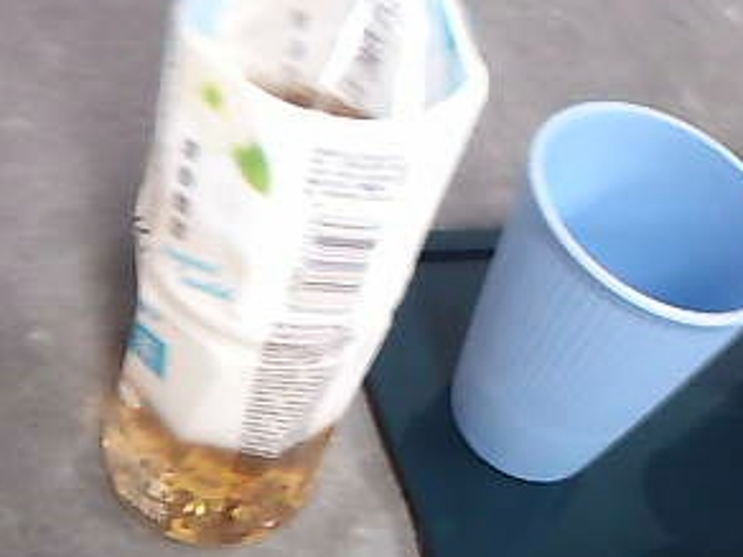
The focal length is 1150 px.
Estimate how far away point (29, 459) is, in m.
0.338
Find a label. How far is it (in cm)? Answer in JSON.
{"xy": [286, 217], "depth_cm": 22.9}
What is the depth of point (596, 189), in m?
0.360
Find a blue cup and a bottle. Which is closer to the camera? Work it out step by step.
Blue cup: pixel (642, 247), depth ≈ 37.8 cm
Bottle: pixel (324, 72), depth ≈ 21.9 cm
Compare the depths: 21.9 < 37.8
Answer: bottle
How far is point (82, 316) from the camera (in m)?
0.370
